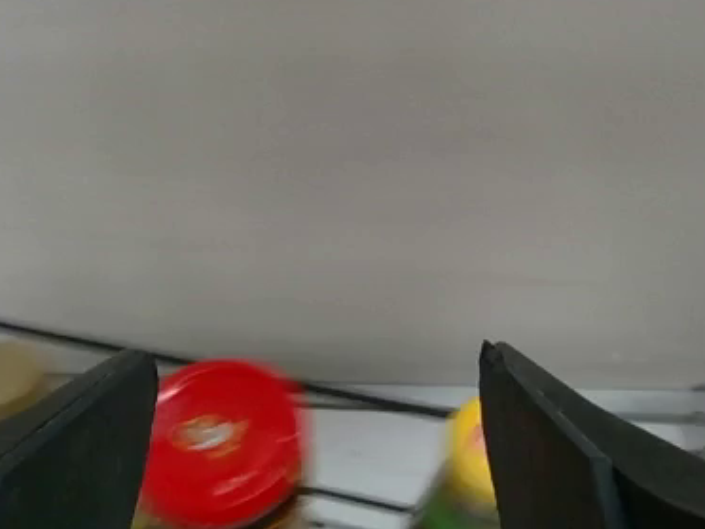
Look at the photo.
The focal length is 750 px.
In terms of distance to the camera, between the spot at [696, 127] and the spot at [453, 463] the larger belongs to the spot at [696, 127].
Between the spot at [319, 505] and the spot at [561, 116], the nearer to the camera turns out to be the spot at [561, 116].
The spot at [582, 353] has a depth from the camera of 56.6 cm.
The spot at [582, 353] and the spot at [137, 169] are 34.8 cm apart.
